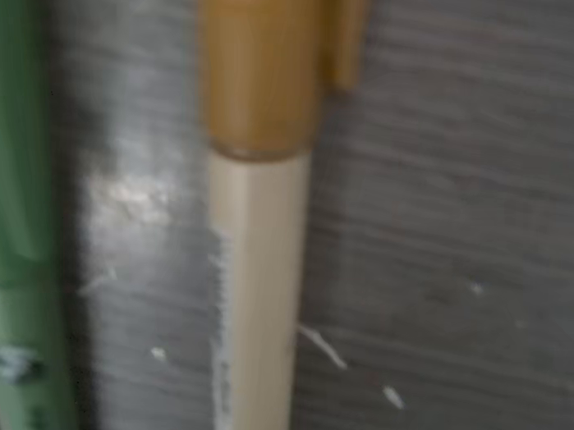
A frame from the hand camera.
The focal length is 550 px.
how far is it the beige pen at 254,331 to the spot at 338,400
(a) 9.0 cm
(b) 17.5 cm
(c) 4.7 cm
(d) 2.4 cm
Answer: d
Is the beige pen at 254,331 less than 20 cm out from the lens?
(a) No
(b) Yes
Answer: b
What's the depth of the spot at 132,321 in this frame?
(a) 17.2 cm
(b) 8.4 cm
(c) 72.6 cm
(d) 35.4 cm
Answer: b
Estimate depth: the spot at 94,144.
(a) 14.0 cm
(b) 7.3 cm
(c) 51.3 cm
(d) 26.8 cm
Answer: b
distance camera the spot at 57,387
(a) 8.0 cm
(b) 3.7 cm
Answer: a
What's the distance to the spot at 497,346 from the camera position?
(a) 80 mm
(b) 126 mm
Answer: a
